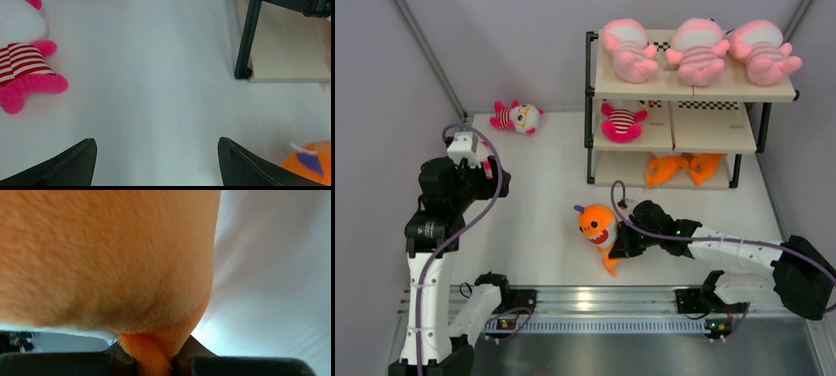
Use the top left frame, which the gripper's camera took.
Q: Which way must you shift to be aligned with the hot-pink toy at (11,56): left or right?
A: Left.
Q: what's the side-to-side gap from the fingers to the orange toy at (326,162)
A: 21.1 cm right.
